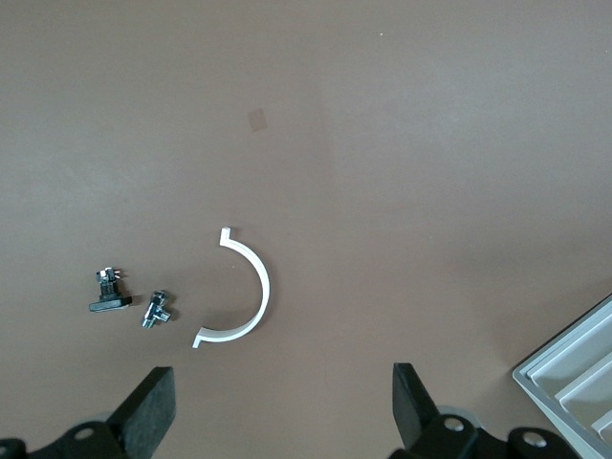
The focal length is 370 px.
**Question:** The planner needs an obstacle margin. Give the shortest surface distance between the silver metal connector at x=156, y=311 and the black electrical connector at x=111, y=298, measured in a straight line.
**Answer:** approx. 1.2in

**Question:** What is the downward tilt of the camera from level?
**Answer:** approx. 82 degrees

